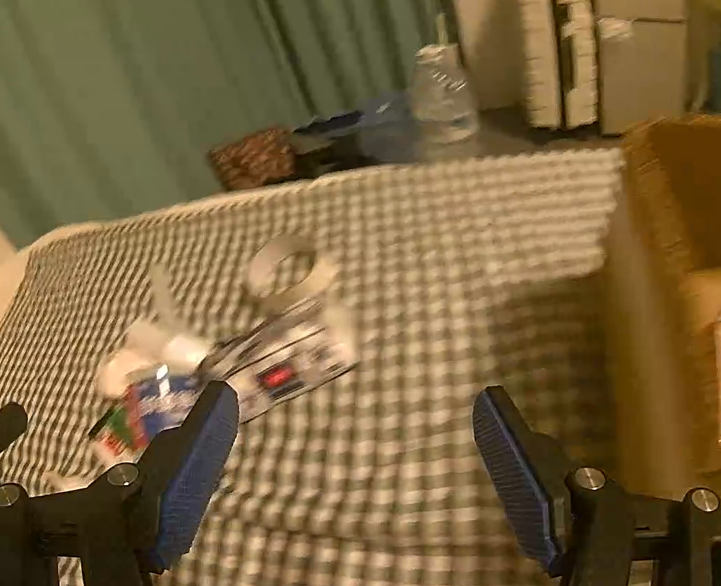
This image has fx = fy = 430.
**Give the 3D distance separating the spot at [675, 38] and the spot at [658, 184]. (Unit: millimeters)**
approx. 1596 mm

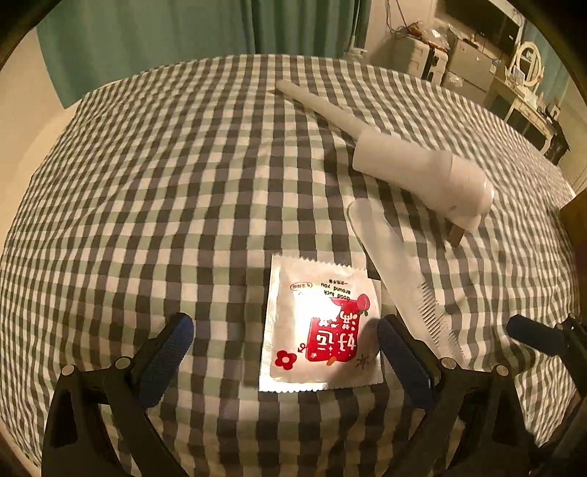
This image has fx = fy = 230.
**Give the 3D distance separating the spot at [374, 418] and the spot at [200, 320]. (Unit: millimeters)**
approx. 101 mm

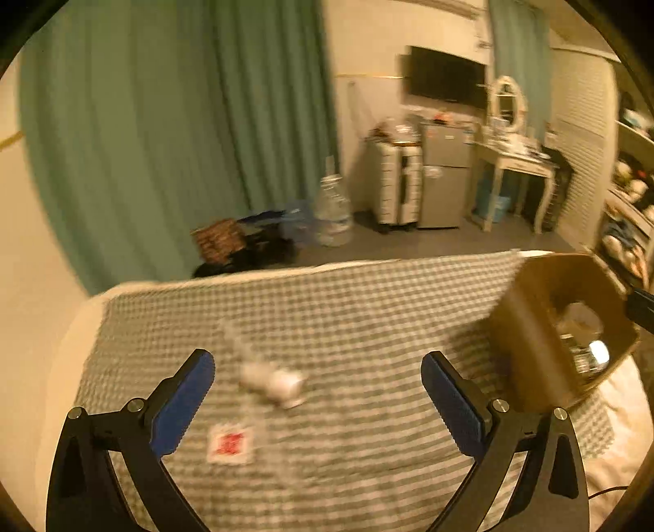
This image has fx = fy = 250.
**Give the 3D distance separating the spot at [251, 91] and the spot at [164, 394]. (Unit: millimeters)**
approx. 2002 mm

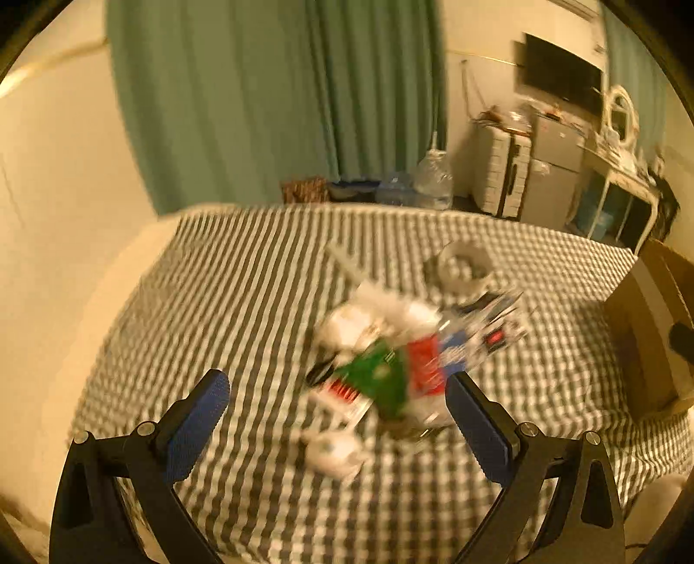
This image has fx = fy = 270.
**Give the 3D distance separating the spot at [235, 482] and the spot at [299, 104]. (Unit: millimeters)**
approx. 1783 mm

